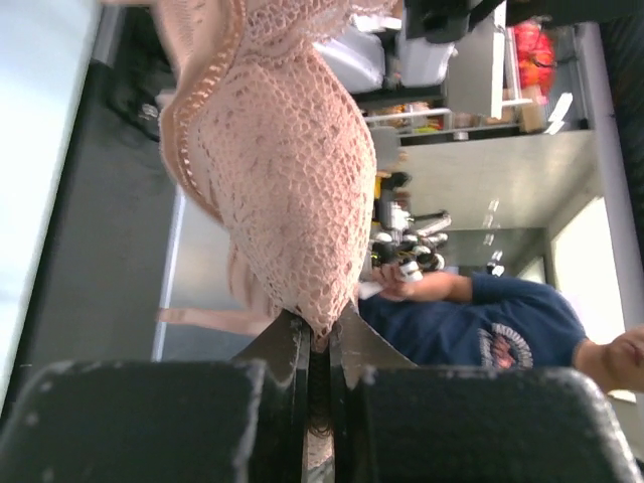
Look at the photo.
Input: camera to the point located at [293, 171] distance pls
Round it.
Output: 10 cm
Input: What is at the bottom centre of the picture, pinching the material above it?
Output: It is a pair of dark gripper jaws.
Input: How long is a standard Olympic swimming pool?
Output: 50 metres
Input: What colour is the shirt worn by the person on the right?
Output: Navy blue
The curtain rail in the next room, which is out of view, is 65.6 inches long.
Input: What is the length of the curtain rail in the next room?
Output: 65.6 inches
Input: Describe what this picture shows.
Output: A dark gripper holds up a piece of pink, lacy-textured fabric in a room turned on its side, with a person in a dark blue T-shirt in the background.
